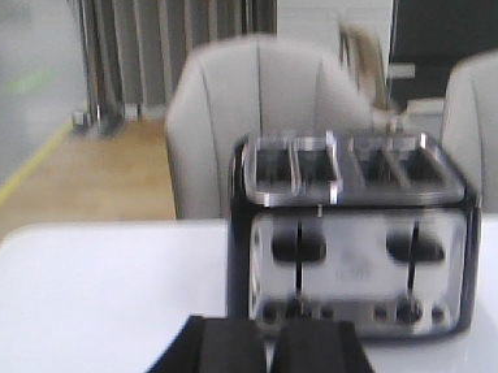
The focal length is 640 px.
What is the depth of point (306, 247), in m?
0.630
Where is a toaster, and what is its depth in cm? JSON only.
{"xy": [355, 225], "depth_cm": 63.0}
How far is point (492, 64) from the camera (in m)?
1.474
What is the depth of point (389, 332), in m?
0.673
